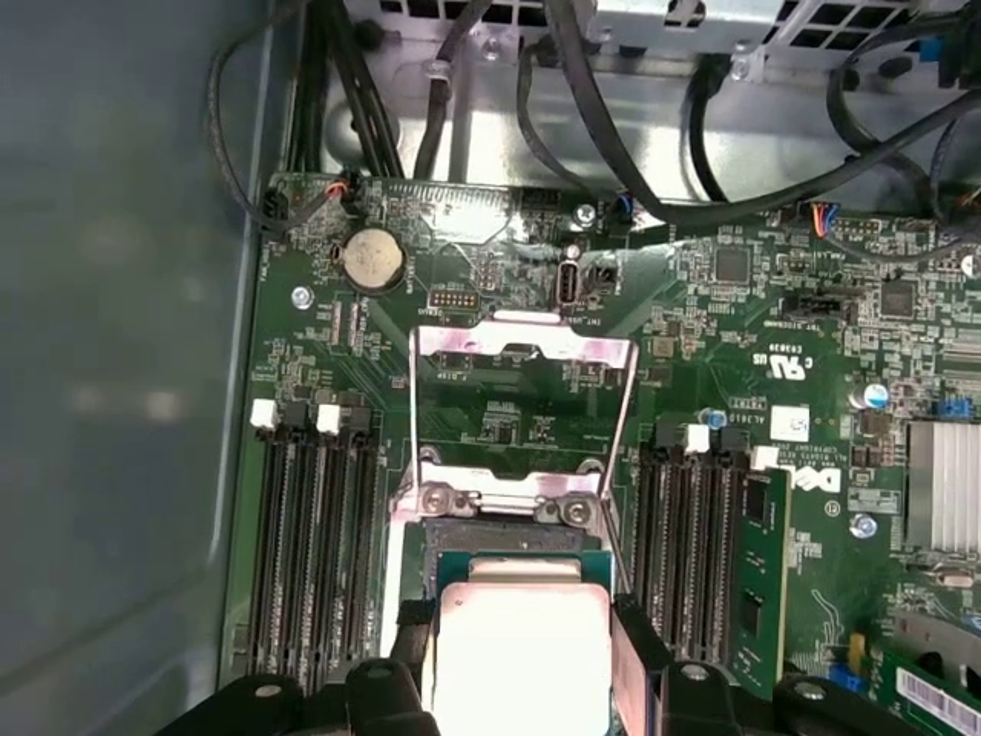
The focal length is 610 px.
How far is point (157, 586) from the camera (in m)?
0.163
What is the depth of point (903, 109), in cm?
22.8
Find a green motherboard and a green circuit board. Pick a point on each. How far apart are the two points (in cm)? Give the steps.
Green motherboard: at (791, 356), depth ≈ 20.7 cm
Green circuit board: at (757, 325), depth ≈ 20.8 cm
Gap in the image plane ≈ 1.6 cm
Depth gap = 20.8 − 20.7 = 0.1 cm
Distance = √(gap in the image plane² + depth gap²) = √(1.6² + 0.1²) = 1.6 cm
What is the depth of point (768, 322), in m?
0.208
